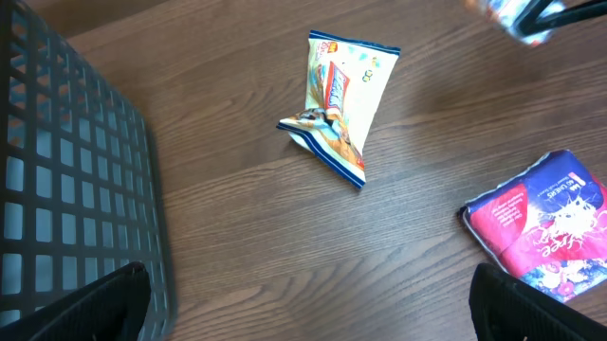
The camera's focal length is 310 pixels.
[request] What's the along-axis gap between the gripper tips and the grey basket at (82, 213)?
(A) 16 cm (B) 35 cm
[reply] A
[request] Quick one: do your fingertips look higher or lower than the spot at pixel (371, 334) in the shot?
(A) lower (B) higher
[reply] B
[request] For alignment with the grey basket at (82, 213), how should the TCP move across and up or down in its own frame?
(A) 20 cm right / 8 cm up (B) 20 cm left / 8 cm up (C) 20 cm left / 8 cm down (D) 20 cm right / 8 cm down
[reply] C
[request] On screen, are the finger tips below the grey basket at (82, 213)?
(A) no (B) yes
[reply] B
